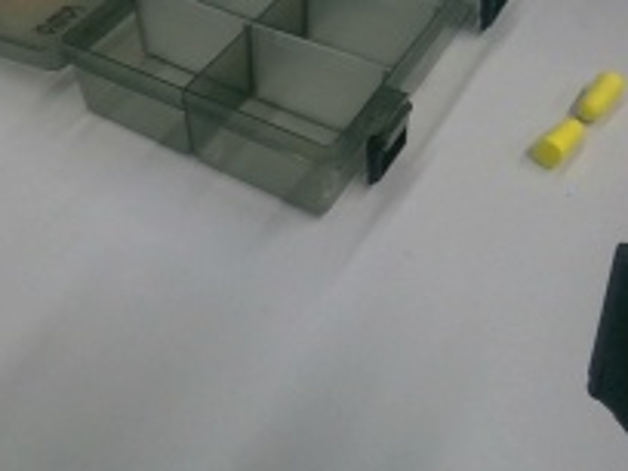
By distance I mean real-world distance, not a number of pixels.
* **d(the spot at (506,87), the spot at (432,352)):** 143 mm
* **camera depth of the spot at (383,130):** 261 mm
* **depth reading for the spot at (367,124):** 256 mm
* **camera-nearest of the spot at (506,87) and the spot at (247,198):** the spot at (247,198)
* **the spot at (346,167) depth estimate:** 258 mm
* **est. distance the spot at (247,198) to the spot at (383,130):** 61 mm
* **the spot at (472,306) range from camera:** 255 mm
